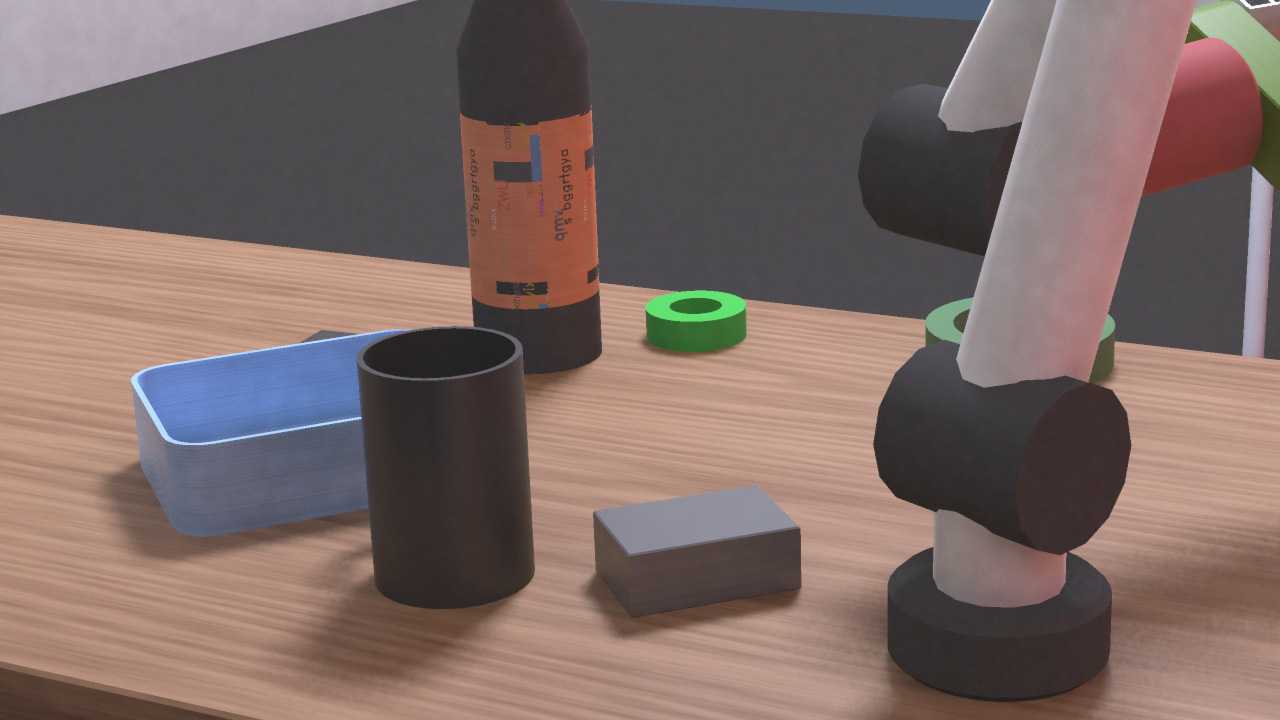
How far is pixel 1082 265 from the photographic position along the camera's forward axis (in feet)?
2.95

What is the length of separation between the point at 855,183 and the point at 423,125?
108.3 cm

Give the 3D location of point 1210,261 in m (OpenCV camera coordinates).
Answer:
(0.957, -0.165, 3.793)

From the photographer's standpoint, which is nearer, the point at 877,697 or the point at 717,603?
the point at 877,697

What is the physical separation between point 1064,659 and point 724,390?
401 mm

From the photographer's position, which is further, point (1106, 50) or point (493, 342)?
point (493, 342)

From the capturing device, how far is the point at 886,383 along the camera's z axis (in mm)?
1285

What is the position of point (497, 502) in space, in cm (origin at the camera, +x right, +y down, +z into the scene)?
(-6.4, 6.4, 101.7)

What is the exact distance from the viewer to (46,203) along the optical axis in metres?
4.43

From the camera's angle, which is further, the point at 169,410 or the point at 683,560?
the point at 169,410

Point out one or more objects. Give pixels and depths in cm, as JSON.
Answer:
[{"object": "tray", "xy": [262, 462], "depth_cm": 111.1}, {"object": "box", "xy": [696, 550], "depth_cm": 100.8}]

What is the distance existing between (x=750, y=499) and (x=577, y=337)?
296 mm

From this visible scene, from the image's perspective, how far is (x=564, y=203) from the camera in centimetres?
129.4

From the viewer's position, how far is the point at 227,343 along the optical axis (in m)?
1.40

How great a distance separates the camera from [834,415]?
1239 millimetres

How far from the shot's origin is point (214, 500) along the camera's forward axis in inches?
43.60

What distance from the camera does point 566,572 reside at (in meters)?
1.06

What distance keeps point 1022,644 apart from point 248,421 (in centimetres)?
50.0
